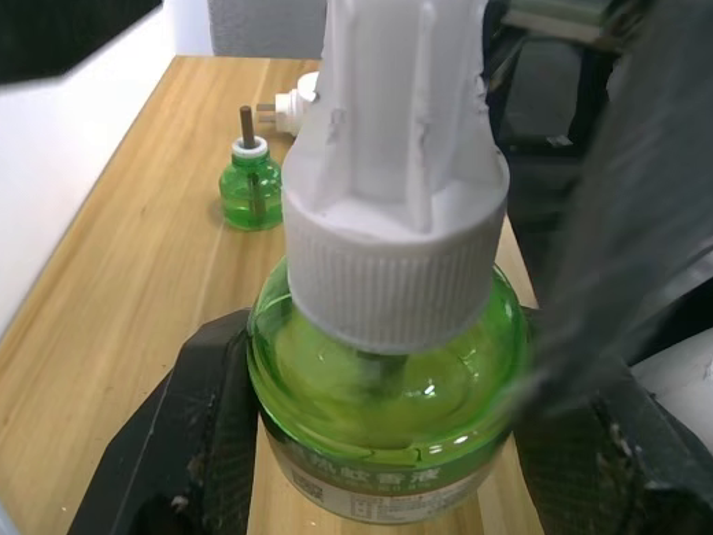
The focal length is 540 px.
Input: whats closer to the camera the white ribbed cap at (x=383, y=291) or point (x=243, y=217)
Reply in plain English.
Output: Checking the white ribbed cap at (x=383, y=291) against point (x=243, y=217), the one with less depth is the white ribbed cap at (x=383, y=291).
Input: Work out how far point (x=307, y=192) is from the camera's viewpoint. (in centimeters) Reply in plain English.
Output: Point (x=307, y=192) sits 6 cm from the camera.
Input: how far apart point (x=243, y=217) and point (x=423, y=362)
(in centimeters) Reply in plain English.
Output: Measured in 3D, the distance from point (x=243, y=217) to point (x=423, y=362) is 27 cm.
